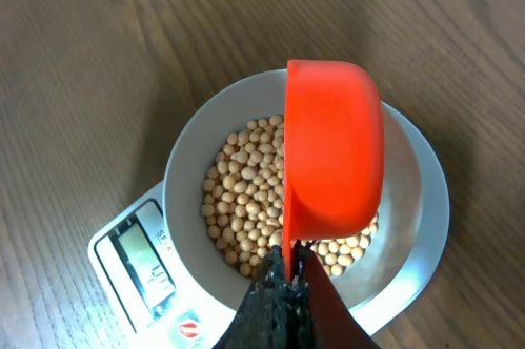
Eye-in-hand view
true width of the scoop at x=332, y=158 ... 1.0 inches
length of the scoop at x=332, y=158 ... 2.1 inches
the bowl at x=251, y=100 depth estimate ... 7.2 inches
